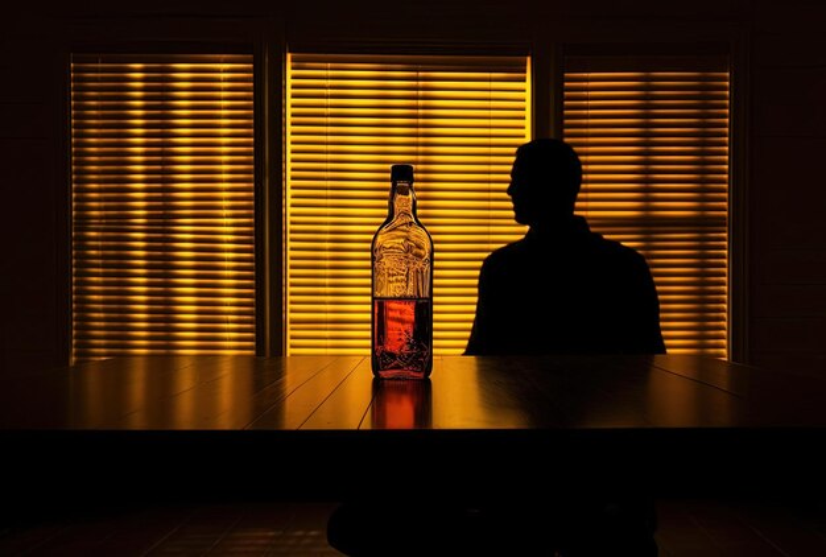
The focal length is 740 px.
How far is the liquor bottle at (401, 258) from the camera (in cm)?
115.7
